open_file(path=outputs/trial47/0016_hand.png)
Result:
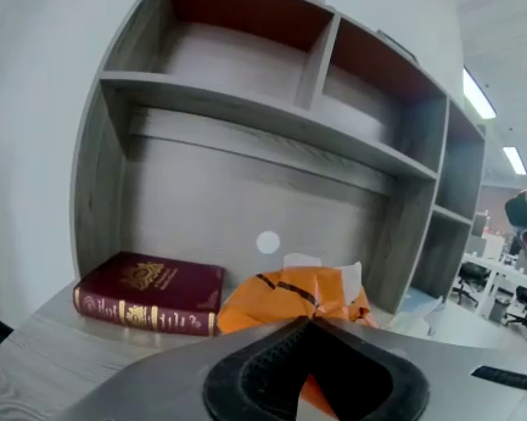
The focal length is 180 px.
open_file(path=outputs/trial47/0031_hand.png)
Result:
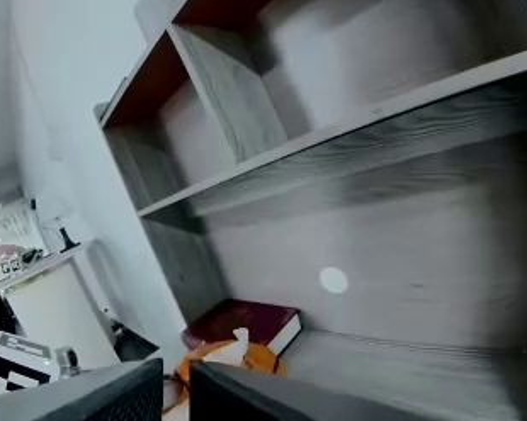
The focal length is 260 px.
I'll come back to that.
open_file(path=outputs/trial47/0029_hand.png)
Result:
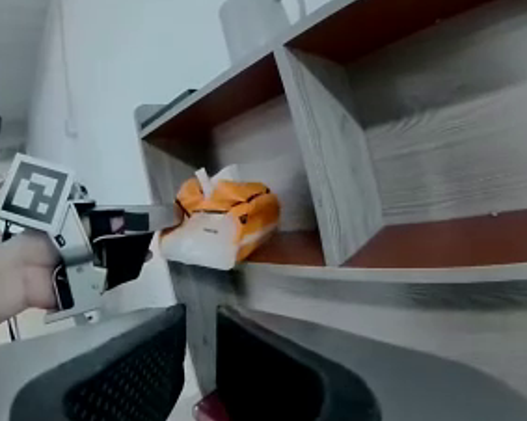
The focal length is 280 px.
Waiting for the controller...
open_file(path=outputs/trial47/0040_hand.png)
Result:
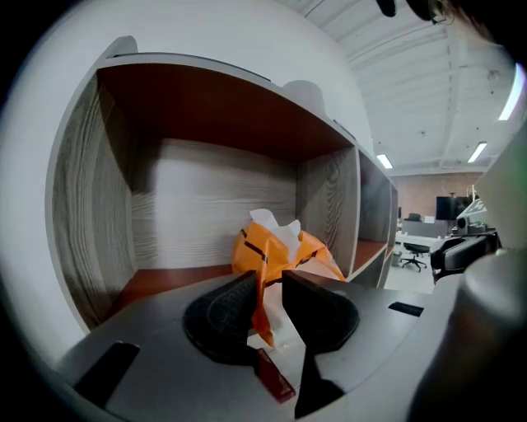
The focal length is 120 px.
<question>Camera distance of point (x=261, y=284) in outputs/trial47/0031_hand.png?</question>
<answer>548 millimetres</answer>
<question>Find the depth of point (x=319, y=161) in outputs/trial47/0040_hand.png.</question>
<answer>214 millimetres</answer>
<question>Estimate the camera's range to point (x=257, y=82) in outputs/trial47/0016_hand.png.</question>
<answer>345 millimetres</answer>
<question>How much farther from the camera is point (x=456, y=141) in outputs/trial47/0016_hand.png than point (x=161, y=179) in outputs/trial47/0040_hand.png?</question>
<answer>239 millimetres</answer>
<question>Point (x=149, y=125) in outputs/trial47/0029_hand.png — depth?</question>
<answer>406 millimetres</answer>
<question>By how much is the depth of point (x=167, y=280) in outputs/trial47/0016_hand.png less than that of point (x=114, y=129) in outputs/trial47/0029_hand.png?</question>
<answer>528 millimetres</answer>
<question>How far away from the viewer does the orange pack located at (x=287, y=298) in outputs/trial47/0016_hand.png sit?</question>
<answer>113 millimetres</answer>
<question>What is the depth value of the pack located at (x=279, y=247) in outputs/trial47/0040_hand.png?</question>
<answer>116 millimetres</answer>
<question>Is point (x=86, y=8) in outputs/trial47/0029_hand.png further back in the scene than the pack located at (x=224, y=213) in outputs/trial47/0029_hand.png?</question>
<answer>yes</answer>
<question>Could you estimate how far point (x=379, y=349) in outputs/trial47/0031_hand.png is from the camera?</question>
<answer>393 millimetres</answer>
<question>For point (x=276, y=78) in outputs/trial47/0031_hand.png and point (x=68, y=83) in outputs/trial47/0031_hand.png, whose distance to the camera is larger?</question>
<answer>point (x=68, y=83) in outputs/trial47/0031_hand.png</answer>
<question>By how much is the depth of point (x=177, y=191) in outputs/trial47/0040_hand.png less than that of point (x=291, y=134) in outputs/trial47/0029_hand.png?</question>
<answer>243 millimetres</answer>
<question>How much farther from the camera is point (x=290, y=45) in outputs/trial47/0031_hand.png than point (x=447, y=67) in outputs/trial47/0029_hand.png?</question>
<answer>92 millimetres</answer>
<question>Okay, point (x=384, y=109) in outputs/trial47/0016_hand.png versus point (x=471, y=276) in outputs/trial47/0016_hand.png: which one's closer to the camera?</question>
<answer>point (x=384, y=109) in outputs/trial47/0016_hand.png</answer>
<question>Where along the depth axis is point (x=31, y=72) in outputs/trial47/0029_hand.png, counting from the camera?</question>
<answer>2113 millimetres</answer>
